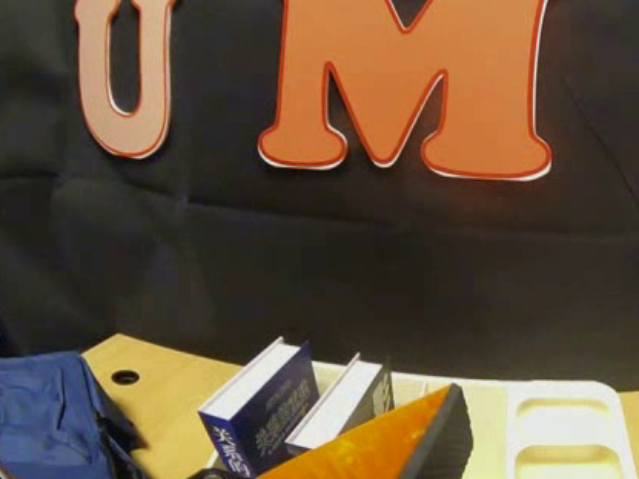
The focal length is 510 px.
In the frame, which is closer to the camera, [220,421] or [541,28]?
[220,421]

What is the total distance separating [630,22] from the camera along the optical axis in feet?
1.314

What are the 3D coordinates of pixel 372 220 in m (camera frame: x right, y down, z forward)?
(0.067, -0.027, 0.617)

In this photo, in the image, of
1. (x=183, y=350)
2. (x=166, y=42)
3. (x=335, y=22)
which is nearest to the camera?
(x=335, y=22)

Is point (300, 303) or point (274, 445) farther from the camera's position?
point (300, 303)

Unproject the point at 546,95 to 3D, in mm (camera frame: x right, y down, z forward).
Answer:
(237, -177, 469)

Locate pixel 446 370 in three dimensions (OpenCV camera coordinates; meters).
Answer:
(0.170, 0.220, 0.696)

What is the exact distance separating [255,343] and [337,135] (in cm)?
41.5

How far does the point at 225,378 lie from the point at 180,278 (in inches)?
7.60

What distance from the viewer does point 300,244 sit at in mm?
677

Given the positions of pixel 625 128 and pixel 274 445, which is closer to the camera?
pixel 274 445

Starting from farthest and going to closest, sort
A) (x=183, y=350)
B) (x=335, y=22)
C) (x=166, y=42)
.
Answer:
(x=183, y=350) → (x=166, y=42) → (x=335, y=22)

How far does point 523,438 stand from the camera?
1.191 ft

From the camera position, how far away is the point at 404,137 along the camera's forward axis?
1.799 feet

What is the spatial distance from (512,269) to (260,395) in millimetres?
369

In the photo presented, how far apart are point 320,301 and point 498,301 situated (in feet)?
0.821

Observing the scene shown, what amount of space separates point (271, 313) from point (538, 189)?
44.9cm

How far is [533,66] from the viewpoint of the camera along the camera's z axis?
0.459 metres

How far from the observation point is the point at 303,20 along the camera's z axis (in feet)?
1.779

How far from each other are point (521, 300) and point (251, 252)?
38.2 cm

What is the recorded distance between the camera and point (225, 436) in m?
0.331

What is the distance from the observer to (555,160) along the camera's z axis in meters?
0.494

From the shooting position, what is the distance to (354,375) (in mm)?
401
